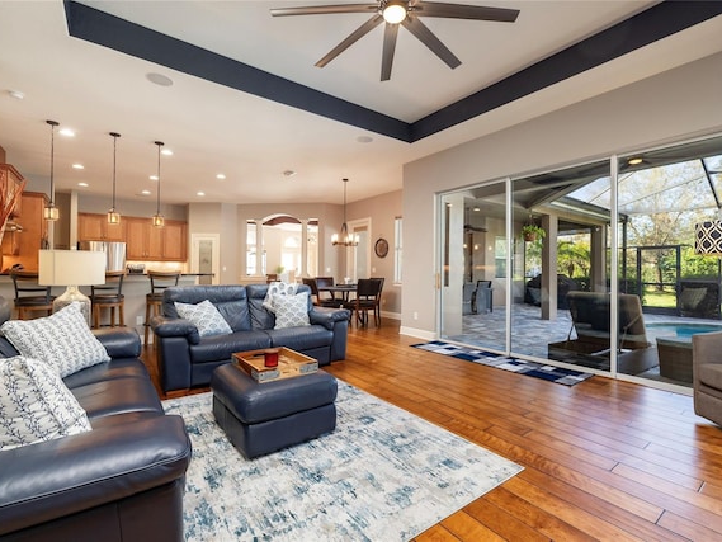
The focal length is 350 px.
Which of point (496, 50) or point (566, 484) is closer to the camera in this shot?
point (566, 484)

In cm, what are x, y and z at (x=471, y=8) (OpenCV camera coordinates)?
(69, -164, 218)

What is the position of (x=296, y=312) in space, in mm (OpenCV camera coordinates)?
(-751, 489, 4126)

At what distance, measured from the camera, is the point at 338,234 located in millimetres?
9366

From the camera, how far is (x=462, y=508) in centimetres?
165

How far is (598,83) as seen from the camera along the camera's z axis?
3.32 metres

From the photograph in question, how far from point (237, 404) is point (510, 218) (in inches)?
153

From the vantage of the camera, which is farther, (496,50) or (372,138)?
(372,138)

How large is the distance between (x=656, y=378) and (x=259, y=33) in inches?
190

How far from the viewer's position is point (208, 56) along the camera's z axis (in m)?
3.32

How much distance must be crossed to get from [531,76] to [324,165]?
3470 mm

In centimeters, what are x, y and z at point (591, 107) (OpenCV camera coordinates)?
(241, -170, 361)

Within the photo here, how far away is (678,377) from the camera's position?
3.19m

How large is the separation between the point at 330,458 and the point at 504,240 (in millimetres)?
3662

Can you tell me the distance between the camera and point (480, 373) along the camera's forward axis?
3.74m

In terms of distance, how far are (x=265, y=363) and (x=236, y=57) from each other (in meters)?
2.92

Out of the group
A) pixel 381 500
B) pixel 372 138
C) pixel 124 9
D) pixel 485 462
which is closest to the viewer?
pixel 381 500

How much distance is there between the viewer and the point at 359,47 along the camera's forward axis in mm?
3188

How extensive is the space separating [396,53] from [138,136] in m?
3.65

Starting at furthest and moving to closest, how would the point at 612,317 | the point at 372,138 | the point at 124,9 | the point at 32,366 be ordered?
the point at 372,138, the point at 612,317, the point at 124,9, the point at 32,366

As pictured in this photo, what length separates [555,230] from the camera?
4.28 m

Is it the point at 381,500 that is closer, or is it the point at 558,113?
the point at 381,500

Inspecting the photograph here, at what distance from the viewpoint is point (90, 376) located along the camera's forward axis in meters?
2.22
